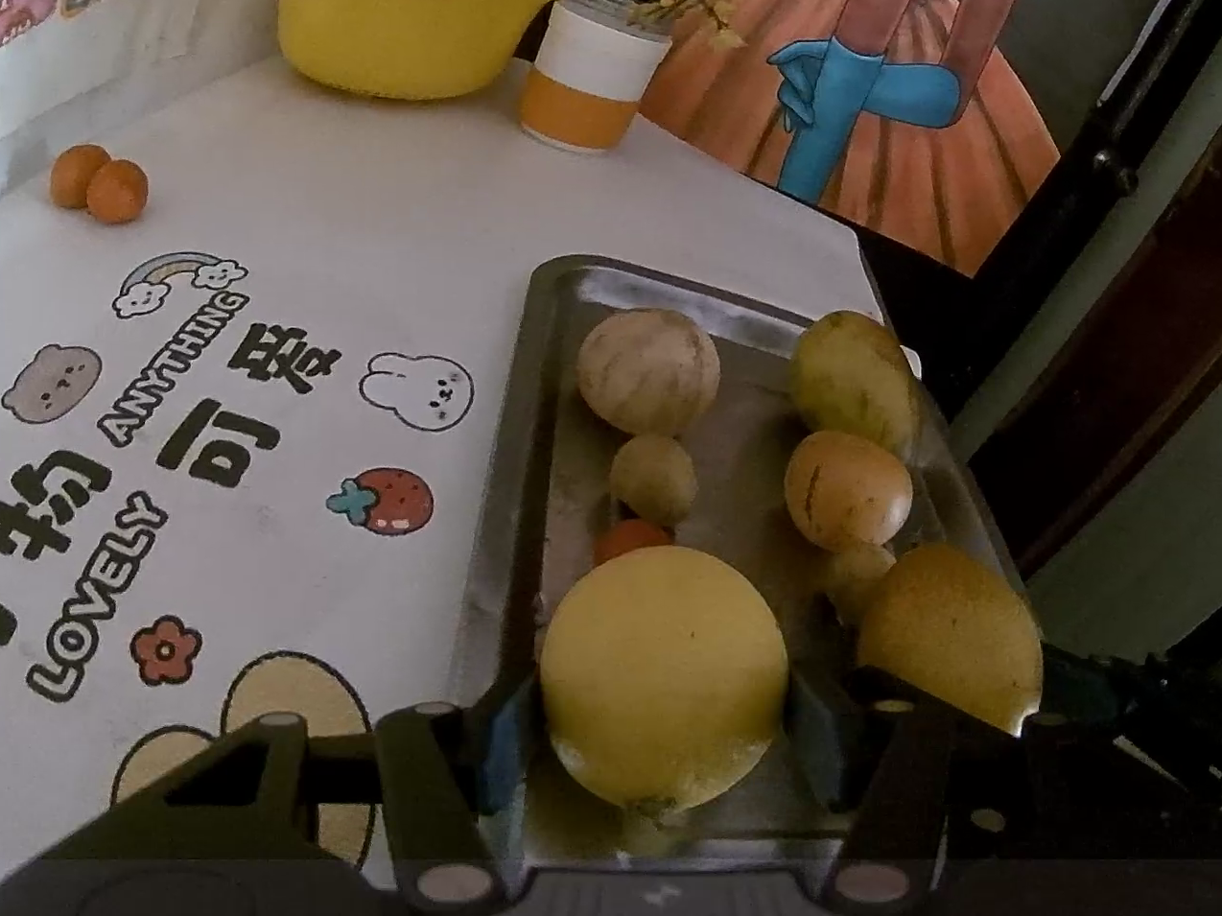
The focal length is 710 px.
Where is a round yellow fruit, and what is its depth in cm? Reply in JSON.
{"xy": [665, 654], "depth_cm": 13.0}
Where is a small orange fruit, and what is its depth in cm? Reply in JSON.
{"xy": [116, 191], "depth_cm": 21.1}
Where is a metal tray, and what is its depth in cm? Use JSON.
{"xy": [548, 507], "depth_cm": 22.0}
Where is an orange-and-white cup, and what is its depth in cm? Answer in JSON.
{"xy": [596, 61], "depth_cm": 38.7}
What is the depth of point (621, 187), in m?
0.422
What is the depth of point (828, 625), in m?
0.232
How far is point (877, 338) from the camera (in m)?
0.277
